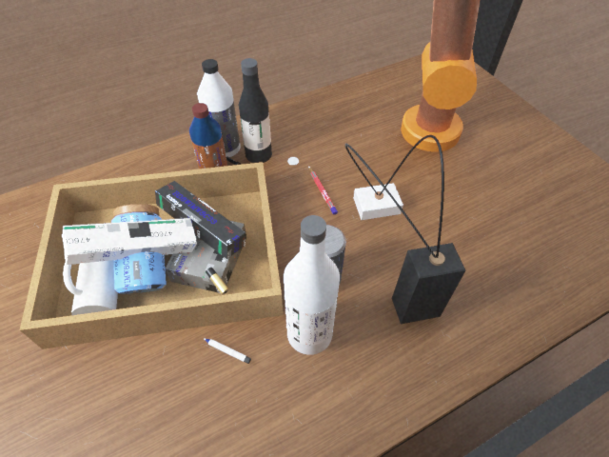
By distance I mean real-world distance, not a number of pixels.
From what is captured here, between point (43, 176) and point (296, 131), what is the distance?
155.4cm

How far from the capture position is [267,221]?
0.81m

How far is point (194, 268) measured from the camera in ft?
2.56

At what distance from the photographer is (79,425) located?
673mm

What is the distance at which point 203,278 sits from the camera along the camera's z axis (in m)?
0.77

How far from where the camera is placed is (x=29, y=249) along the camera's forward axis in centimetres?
86.0

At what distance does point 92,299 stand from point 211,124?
382mm

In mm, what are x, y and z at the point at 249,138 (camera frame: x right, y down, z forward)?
(-115, -188, 944)

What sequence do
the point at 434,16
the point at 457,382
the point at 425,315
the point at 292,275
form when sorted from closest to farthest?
the point at 292,275, the point at 457,382, the point at 425,315, the point at 434,16

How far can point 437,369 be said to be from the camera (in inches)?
28.54

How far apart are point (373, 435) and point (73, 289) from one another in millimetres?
515

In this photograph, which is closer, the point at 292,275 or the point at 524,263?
the point at 292,275

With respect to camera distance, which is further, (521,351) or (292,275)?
(521,351)

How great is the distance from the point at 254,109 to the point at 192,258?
316 mm

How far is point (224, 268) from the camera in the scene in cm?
78.0

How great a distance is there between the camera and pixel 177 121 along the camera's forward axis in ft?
7.57

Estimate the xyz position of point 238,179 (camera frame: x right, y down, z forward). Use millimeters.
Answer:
(-133, -99, 908)

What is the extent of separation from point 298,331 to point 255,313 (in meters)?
0.11

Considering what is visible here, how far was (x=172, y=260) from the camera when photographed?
0.79 metres

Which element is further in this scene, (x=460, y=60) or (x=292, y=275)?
(x=460, y=60)

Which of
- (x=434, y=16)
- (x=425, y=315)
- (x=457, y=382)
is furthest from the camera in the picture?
(x=434, y=16)

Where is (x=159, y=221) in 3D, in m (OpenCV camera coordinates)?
(-0.245, -0.012, 0.762)

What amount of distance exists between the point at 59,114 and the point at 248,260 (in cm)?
199.9
